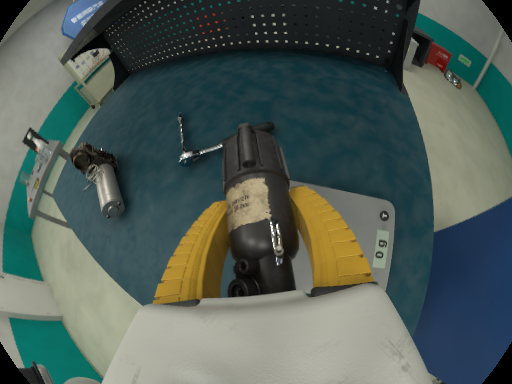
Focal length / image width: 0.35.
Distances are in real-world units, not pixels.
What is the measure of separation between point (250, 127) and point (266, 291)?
0.424ft

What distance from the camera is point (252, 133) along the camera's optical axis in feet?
0.514

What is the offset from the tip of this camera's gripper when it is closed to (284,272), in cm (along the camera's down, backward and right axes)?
(3.4, 6.5, 1.3)

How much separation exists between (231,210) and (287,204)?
0.137 ft

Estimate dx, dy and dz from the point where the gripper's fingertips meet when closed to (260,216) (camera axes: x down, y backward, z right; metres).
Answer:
(0.000, 0.051, -0.002)

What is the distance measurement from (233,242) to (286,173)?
0.078m

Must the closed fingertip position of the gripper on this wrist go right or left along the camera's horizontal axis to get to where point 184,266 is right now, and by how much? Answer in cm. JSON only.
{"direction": "left", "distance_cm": 4.2}

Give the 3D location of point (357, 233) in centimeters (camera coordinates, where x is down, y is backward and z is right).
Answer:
(6.4, -24.1, 15.7)

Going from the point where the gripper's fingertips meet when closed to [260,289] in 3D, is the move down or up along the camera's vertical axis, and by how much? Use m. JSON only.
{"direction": "down", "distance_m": 0.044}

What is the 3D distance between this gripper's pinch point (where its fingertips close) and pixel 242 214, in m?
0.048

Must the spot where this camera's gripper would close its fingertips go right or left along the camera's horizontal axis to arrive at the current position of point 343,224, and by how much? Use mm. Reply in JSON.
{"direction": "right", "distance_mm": 42}

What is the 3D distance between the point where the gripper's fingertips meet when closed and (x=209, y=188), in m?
0.194

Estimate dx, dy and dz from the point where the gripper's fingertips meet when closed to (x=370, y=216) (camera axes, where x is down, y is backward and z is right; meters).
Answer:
(0.024, -0.078, 0.180)

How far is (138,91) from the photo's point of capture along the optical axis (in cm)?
61.1

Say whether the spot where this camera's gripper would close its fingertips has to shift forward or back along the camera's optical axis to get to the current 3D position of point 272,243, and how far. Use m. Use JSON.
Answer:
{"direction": "back", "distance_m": 0.064}

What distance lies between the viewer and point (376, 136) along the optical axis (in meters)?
0.318

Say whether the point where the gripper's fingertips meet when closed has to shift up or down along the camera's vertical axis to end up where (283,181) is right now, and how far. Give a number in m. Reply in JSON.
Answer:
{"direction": "up", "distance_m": 0.024}

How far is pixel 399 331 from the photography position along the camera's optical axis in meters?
0.023

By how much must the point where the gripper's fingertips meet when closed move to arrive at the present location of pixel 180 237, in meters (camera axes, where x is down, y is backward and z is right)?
(0.069, -0.139, -0.146)

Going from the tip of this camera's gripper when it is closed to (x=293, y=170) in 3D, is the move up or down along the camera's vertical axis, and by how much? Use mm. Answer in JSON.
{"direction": "up", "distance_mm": 55}
